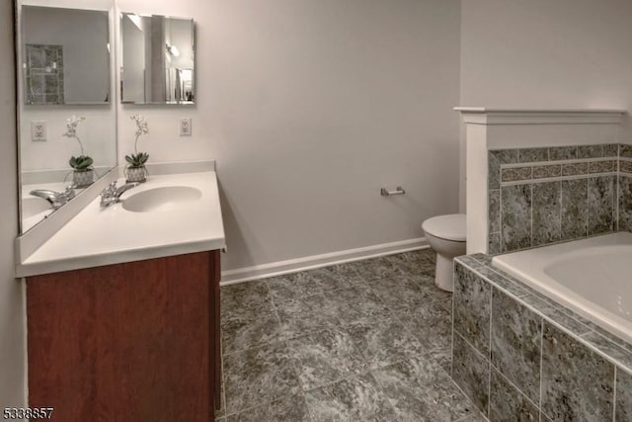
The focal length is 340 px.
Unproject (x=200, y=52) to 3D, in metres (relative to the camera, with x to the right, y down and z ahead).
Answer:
(-0.73, -1.00, 2.14)

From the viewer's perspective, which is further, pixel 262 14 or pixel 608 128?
pixel 262 14

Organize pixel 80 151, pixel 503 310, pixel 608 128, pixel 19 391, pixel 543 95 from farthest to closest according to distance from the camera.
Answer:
pixel 543 95 > pixel 608 128 > pixel 80 151 > pixel 503 310 > pixel 19 391

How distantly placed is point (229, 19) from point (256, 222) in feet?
4.43

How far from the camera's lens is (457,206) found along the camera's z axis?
3.04 metres

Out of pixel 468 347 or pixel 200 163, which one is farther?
pixel 200 163

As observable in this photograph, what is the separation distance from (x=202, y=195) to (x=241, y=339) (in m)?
0.79

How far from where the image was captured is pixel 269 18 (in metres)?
2.27

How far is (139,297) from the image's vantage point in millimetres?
993

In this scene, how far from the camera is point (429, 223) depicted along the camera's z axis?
229cm

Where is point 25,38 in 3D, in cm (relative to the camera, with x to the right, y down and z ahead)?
(-83, -49, 97)

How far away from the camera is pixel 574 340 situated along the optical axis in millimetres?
954

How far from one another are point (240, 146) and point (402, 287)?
147 cm

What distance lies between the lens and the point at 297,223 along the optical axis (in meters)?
2.58

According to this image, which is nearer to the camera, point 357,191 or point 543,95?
point 543,95

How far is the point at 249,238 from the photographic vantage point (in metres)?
2.46

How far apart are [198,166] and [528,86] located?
88.5 inches

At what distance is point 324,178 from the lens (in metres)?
2.60

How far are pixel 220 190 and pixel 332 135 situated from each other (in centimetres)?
92

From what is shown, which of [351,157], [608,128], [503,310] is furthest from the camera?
[351,157]

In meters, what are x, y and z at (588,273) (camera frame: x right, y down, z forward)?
(1.17, 0.27, 1.47)

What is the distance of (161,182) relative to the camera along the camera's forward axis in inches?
77.4

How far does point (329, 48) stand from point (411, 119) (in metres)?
0.86
